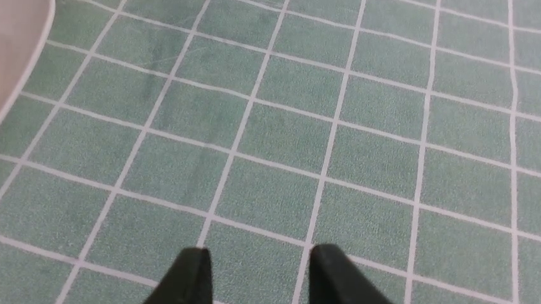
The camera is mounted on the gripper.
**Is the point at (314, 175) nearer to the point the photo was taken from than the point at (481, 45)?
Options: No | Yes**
Yes

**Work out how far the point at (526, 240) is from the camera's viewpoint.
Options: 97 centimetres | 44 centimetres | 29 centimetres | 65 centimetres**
29 centimetres

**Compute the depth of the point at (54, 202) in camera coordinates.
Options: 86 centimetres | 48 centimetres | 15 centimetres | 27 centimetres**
27 centimetres

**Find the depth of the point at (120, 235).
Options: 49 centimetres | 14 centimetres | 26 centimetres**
26 centimetres

